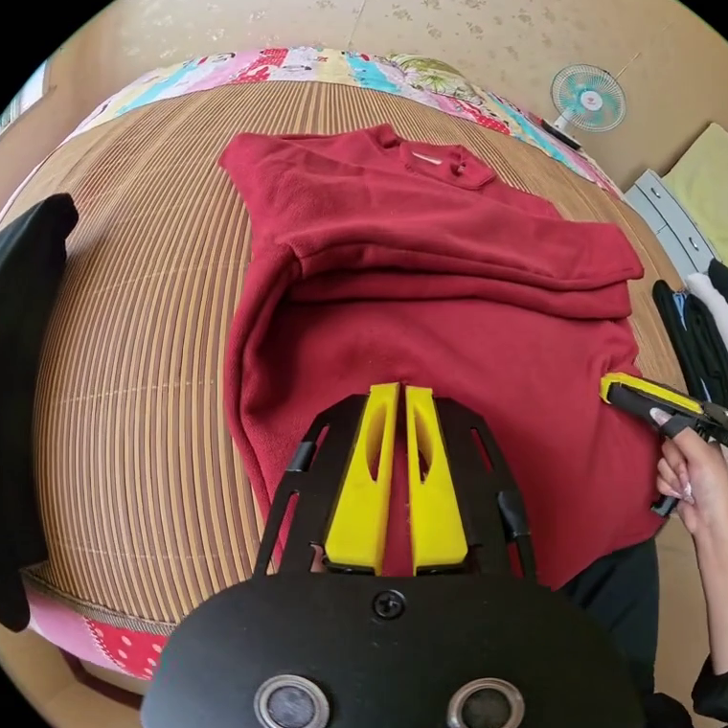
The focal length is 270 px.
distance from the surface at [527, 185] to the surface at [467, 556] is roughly 25.7 inches
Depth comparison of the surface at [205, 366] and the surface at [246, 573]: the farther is the surface at [205, 366].
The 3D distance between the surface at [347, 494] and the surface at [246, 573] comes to 4.9 inches.
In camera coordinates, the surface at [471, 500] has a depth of 2.7 inches.
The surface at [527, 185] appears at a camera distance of 17.1 inches.
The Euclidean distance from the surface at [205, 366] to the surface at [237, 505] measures 3.8 inches.
